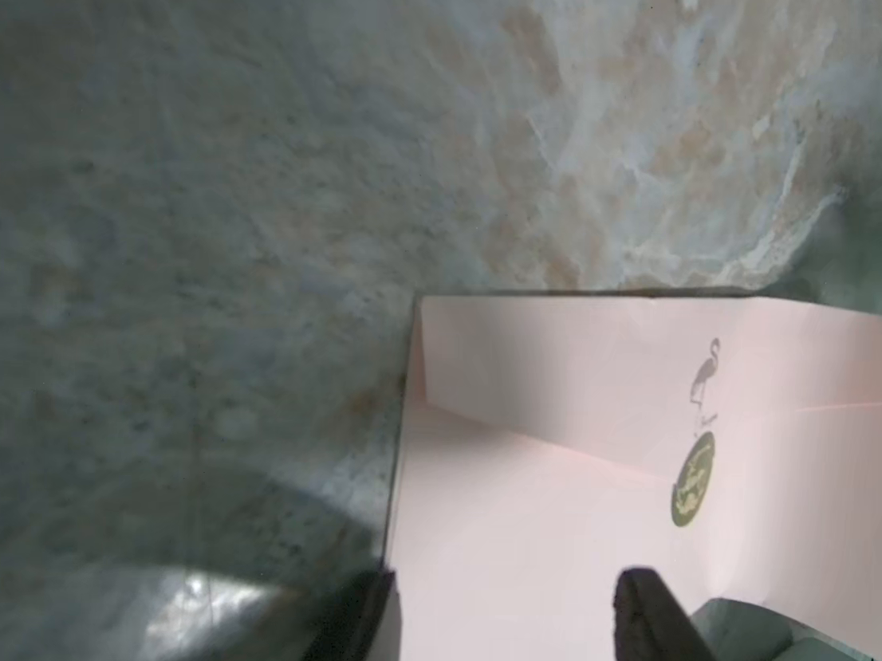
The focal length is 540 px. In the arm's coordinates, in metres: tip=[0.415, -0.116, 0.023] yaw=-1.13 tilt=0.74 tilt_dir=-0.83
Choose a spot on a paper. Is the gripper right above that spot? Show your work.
Paper: pixel (561, 462)
Spot straight below the gripper: (448, 536)
Offset right in the image ≈ 0.034 m
Offset up in the image ≈ 0.002 m
Image right, in the arm's axes = (cos(yaw), sin(yaw)) = (cos(-1.13), sin(-1.13)) = (0.427, -0.904)
Image up, in the arm's axes = (-sin(yaw), cos(yaw)) = (0.904, 0.427)
Move = offset right × image right + offset up × image up = 0.034 × (0.427, -0.904) + 0.002 × (0.904, 0.427) = (0.016, -0.030) m
New position = tip + move = (0.415, -0.116) + (0.016, -0.030) = (0.431, -0.146) m
Distance to move = √(0.016² + (-0.030)²) = 0.034 m
Lined up (within 0.02 m)? 0.034 ≥ 0.02, so no
